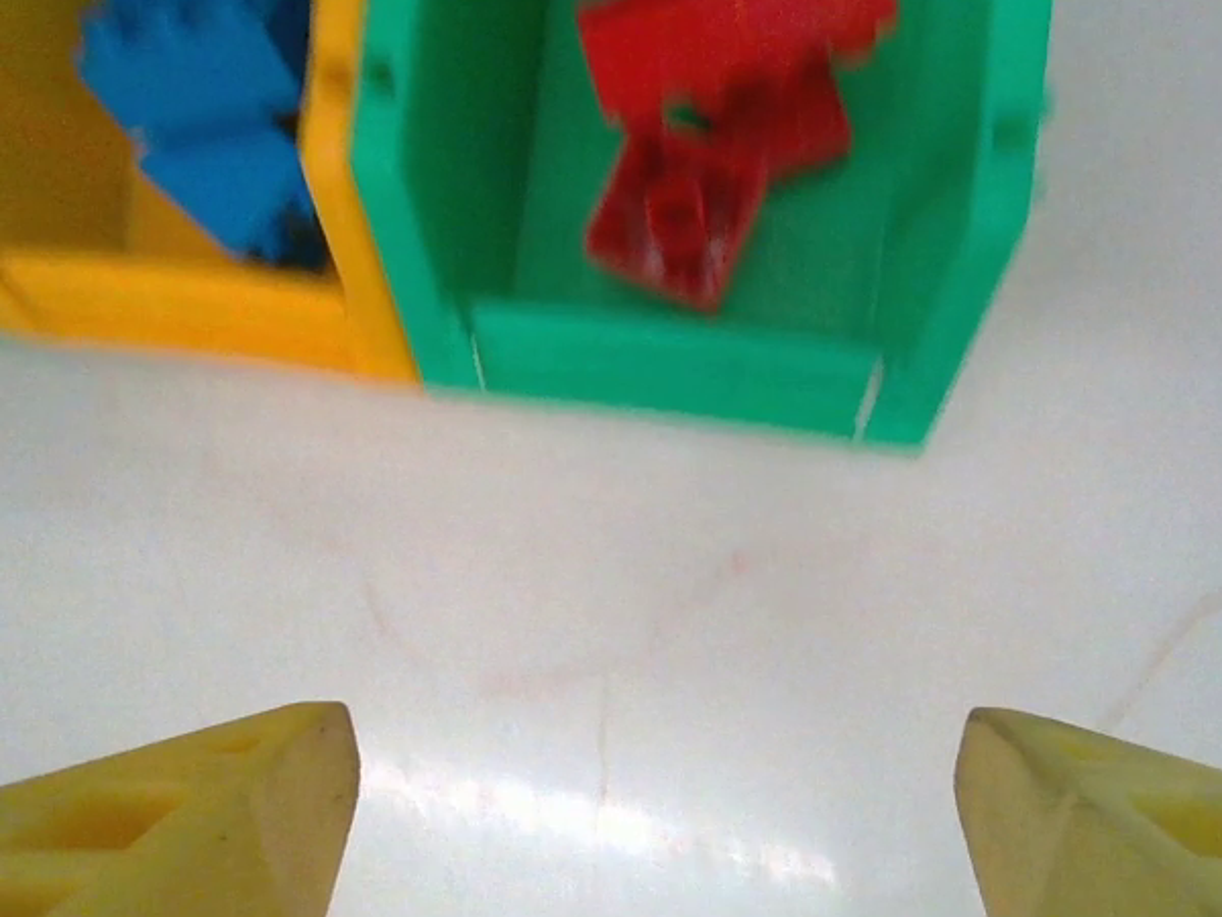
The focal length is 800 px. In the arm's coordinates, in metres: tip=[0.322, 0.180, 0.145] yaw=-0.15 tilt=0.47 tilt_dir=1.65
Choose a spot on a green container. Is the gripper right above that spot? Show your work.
Green container: at (862, 290)
Where the gripper would land: (711, 578)
Gap right in the image ≈ 0.039 m
Gap up in the image ≈ 0.078 m
Image right, in the arm's axes = (cos(yaw), sin(yaw)) = (cos(-0.15), sin(-0.15)) = (0.989, -0.149)
Image up, in the arm's axes = (-sin(yaw), cos(yaw)) = (0.149, 0.989)
Move = gap right × image right + gap up × image up = 0.039 × (0.989, -0.149) + 0.078 × (0.149, 0.989) = (0.050, 0.071) m
Target = tip + move = (0.322, 0.180) + (0.050, 0.071) = (0.372, 0.251) m
Distance to move = √(0.050² + 0.071²) = 0.087 m
Lined up (within 0.02 m)? 0.087 ≥ 0.02, so no
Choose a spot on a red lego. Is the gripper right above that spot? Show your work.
Red lego: at (673, 223)
Where the gripper would land: (711, 578)
Gap right in the image ≈ -0.007 m
Gap up in the image ≈ 0.085 m
Image right, in the arm's axes = (cos(yaw), sin(yaw)) = (cos(-0.15), sin(-0.15)) = (0.989, -0.149)
Image up, in the arm's axes = (-sin(yaw), cos(yaw)) = (0.149, 0.989)
Move = gap right × image right + gap up × image up = -0.007 × (0.989, -0.149) + 0.085 × (0.149, 0.989) = (0.006, 0.085) m
Target = tip + move = (0.322, 0.180) + (0.006, 0.085) = (0.328, 0.265) m
Distance to move = √(0.006² + 0.085²) = 0.085 m
Lined up (within 0.02 m)? 0.085 ≥ 0.02, so no
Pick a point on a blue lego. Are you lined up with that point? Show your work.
Blue lego: at (237, 182)
Where the gripper would land: (711, 578)
Gap right in the image ≈ -0.117 m
Gap up in the image ≈ 0.102 m
Image right, in the arm's axes = (cos(yaw), sin(yaw)) = (cos(-0.15), sin(-0.15)) = (0.989, -0.149)
Image up, in the arm's axes = (-sin(yaw), cos(yaw)) = (0.149, 0.989)
Move = gap right × image right + gap up × image up = -0.117 × (0.989, -0.149) + 0.102 × (0.149, 0.989) = (-0.101, 0.118) m
Target = tip + move = (0.322, 0.180) + (-0.101, 0.118) = (0.221, 0.298) m
Distance to move = √((-0.101)² + 0.118²) = 0.155 m
Lined up (within 0.02 m)? 0.155 ≥ 0.02, so no
